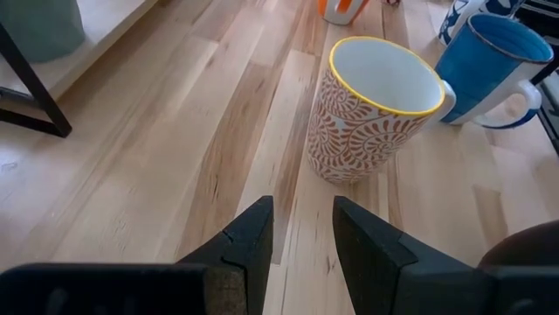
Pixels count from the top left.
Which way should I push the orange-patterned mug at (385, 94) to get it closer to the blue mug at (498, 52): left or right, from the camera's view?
Right
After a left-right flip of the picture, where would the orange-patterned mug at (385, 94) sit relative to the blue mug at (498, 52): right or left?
Right
